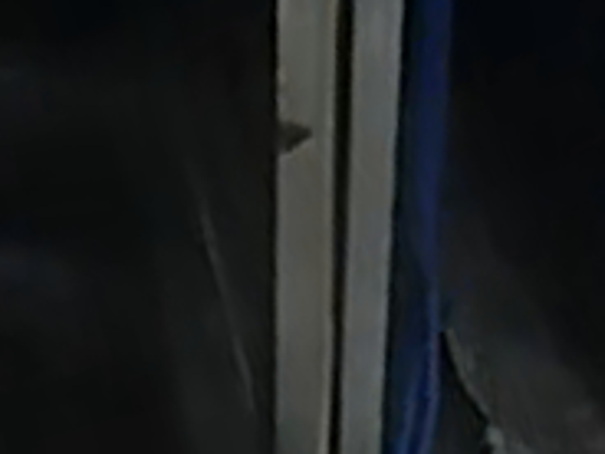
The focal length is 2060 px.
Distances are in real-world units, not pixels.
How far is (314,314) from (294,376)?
26 millimetres

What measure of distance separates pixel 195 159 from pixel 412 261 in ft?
1.938

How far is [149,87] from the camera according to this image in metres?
1.274

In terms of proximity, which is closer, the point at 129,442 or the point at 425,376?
the point at 425,376

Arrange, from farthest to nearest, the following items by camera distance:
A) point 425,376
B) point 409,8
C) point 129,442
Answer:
point 129,442 → point 425,376 → point 409,8

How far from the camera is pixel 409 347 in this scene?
0.742 m

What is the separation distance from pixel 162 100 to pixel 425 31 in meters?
0.621

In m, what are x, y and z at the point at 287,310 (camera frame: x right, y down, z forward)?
(-0.005, 0.029, 0.721)

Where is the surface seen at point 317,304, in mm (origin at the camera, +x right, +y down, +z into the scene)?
(5, 27, 721)

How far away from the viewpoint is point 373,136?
0.683 meters

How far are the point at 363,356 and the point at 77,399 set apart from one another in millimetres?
484

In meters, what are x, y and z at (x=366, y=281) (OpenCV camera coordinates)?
(0.022, 0.019, 0.719)

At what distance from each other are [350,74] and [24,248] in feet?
2.184

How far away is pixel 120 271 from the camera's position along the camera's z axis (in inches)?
51.93

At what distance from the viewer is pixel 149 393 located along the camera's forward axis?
119.7 cm

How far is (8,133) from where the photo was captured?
1.269 m

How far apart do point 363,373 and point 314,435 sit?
0.103 feet

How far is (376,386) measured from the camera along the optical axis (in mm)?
747

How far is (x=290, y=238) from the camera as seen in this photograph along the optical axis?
0.697m

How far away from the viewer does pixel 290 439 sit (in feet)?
2.476

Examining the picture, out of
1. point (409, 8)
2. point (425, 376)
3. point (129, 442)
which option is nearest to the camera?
point (409, 8)

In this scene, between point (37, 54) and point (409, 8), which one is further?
point (37, 54)
